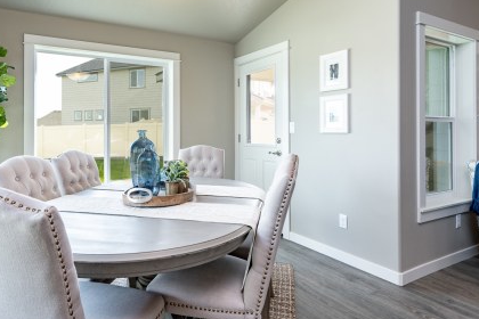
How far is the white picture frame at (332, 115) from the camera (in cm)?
295.5
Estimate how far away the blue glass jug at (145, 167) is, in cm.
195.8
